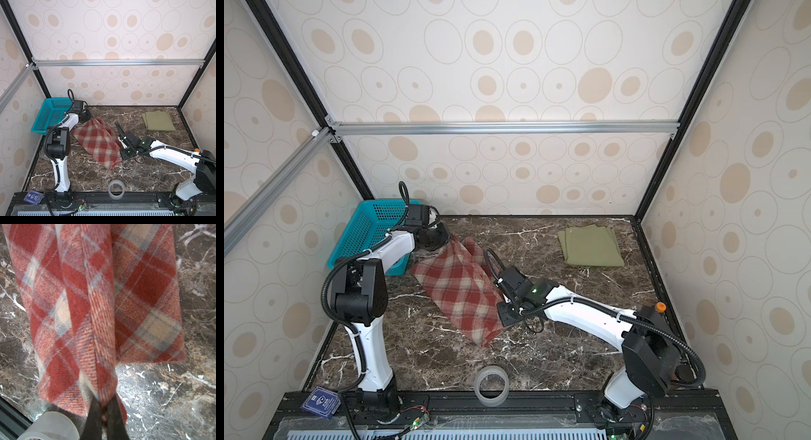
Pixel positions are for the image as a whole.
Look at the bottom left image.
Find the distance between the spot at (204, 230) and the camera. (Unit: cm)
16.3 centimeters

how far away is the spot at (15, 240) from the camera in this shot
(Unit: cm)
18.9 centimeters

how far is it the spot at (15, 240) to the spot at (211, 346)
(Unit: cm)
32.7 centimeters

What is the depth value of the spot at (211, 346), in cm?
16.9 centimeters

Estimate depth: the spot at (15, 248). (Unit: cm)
18.9 centimeters

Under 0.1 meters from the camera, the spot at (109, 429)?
yes

